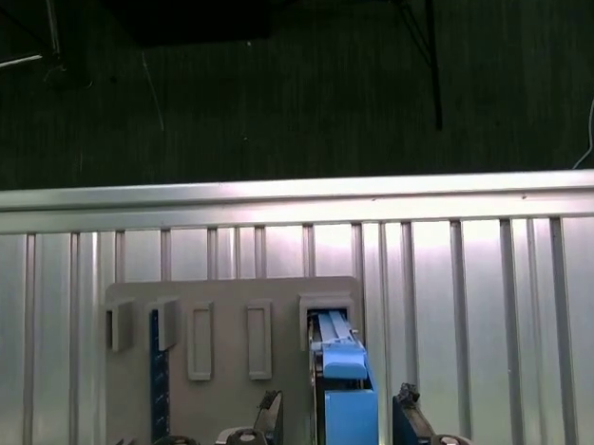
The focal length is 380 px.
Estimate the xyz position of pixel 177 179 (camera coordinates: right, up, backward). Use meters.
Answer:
(-0.352, 0.125, -1.102)

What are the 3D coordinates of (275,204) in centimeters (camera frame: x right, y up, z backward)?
(-1.8, 1.4, -30.3)

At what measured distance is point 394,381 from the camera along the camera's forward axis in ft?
0.98

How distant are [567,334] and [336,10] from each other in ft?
3.56

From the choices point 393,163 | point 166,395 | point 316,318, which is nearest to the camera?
point 316,318

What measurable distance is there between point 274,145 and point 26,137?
759 millimetres

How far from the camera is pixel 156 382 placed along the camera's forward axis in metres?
0.27

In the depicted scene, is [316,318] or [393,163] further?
[393,163]

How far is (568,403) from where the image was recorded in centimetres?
29.5

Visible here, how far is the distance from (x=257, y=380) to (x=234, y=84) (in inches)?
38.96

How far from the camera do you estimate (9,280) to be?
0.30m

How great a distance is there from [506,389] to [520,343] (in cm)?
3.8

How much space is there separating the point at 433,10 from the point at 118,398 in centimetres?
123.7

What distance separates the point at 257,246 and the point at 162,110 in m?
0.96

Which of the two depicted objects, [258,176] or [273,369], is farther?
[258,176]

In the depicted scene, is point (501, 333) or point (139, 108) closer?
point (501, 333)

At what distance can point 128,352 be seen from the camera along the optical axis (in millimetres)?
292

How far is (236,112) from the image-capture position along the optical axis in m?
1.11

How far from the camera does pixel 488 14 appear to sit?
3.603 feet

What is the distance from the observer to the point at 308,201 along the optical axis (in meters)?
0.30

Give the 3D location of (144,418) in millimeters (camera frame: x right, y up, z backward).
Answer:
(-120, -155, -291)

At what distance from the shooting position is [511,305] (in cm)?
29.8

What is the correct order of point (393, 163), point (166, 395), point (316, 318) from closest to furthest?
point (316, 318)
point (166, 395)
point (393, 163)
